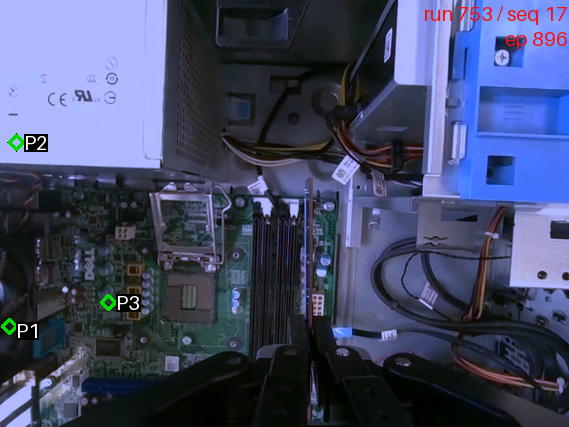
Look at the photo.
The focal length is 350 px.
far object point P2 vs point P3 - point P3
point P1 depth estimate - 9 inches
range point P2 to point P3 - 7 inches
